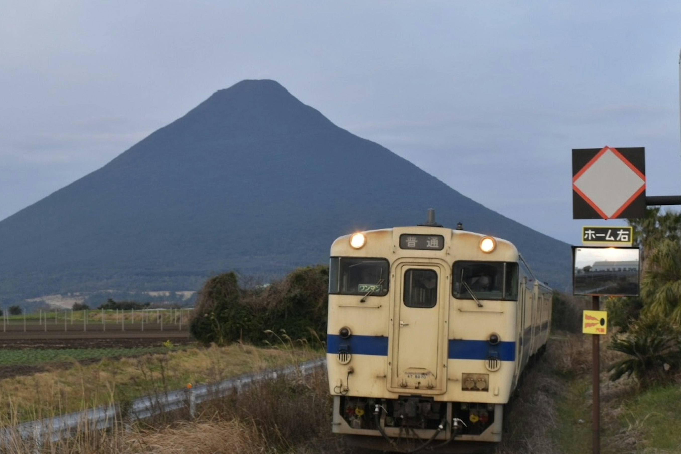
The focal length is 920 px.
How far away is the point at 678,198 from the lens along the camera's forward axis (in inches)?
247

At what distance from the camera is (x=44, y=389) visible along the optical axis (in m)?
8.82

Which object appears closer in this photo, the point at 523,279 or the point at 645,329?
the point at 523,279

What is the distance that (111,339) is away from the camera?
144ft

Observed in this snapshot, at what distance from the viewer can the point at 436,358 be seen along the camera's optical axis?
1117cm

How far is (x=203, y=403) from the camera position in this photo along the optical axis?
1256 centimetres

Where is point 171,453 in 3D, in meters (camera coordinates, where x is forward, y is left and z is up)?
(9.52, 1.79, -2.39)

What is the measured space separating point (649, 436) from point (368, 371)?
419 centimetres

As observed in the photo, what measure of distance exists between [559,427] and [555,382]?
24.4ft

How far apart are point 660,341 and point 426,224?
7271mm

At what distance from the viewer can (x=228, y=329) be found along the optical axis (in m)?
35.7

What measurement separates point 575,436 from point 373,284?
16.6 feet

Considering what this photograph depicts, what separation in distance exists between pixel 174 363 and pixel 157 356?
1.76 m

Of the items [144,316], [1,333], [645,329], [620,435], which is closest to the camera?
[620,435]

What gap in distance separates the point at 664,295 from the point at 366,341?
1332 centimetres

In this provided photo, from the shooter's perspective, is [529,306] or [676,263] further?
[676,263]

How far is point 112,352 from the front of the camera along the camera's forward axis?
33.8 metres

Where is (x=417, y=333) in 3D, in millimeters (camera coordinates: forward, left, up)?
(11293, -945, -1320)

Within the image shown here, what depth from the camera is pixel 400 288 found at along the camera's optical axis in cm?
1143

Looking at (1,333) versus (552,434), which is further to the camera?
(1,333)

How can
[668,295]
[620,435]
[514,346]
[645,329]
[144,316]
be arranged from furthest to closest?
[144,316]
[668,295]
[645,329]
[620,435]
[514,346]

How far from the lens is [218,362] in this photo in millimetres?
20675

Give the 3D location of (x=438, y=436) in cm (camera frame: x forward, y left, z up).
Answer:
(1132, -122, -261)
